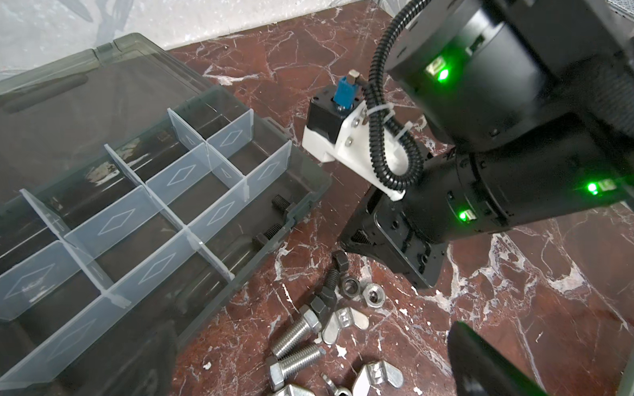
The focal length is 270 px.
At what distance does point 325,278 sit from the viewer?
0.300 metres

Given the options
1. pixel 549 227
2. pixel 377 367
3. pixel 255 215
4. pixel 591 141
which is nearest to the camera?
pixel 591 141

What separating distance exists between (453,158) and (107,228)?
0.301m

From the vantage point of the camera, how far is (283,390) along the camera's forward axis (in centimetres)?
24.0

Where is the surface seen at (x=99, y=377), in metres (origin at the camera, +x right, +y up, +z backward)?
(-0.055, -0.042, -0.070)

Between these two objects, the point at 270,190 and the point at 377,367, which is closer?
the point at 377,367

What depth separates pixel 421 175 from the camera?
18.6 centimetres

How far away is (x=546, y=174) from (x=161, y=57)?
499 millimetres

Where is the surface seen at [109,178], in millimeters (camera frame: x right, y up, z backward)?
(-232, 21, -299)

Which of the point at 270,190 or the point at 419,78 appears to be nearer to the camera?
the point at 419,78

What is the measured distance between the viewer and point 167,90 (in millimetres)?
388

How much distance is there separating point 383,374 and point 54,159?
425 millimetres

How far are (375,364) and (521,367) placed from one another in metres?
0.173

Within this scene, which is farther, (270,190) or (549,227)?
(549,227)

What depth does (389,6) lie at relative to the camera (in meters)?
0.666

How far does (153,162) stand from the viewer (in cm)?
32.9

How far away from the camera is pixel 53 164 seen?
1.012 feet

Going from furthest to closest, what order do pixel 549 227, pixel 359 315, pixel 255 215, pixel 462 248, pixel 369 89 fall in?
pixel 549 227 > pixel 462 248 > pixel 255 215 > pixel 359 315 > pixel 369 89

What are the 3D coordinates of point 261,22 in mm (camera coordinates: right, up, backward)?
(-114, 336, -533)

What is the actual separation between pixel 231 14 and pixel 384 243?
51.1cm

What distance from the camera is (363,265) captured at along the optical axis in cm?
32.3

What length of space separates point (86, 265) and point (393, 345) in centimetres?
29.0

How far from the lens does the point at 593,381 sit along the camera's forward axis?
310 mm
